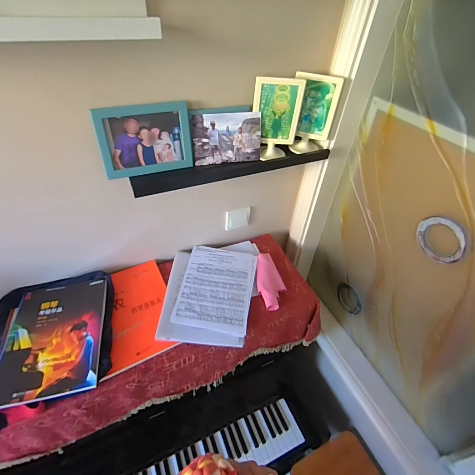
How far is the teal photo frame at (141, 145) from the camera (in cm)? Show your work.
Edge pixels: (98, 145), (190, 135)
Physical size ≈ 22.4 cm
Apparent size = √((190 - 98)² + (145 - 135)²) = 93 px
Focal length ≈ 290 px
Depth = focal length × physical size / apparent size = 290 × 22.4 / 93 = 69.8 cm
